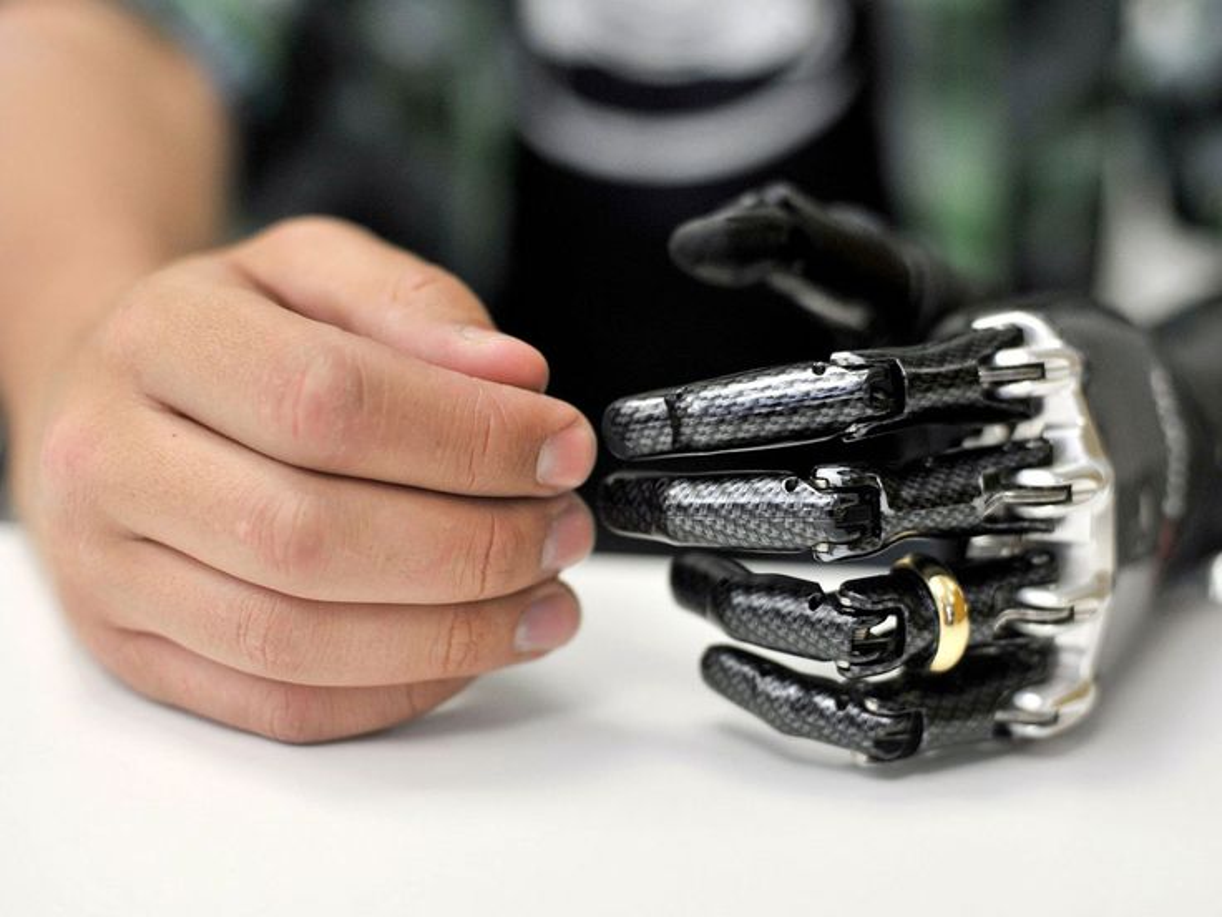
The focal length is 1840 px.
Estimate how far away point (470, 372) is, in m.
0.370
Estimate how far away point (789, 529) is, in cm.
34.8
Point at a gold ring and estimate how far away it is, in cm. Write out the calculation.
Position in the image: (943, 608)
Edge pixels: (928, 557), (957, 663)
Apparent size = sqrt((957 - 928)^2 + (663 - 557)^2) = 110 px
Actual size ≈ 2.1 cm
Distance = focal length * actual size / apparent size = 1840 * 2.1 / 110 = 35.1 cm
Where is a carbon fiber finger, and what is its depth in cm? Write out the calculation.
Position in the image: (834, 505)
Edge pixels: (605, 519), (1066, 489)
Apparent size = sqrt((1066 - 605)^2 + (519 - 489)^2) = 462 px
Actual size ≈ 9.0 cm
Distance = focal length * actual size / apparent size = 1840 * 9.0 / 462 = 35.8 cm
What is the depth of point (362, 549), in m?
0.355
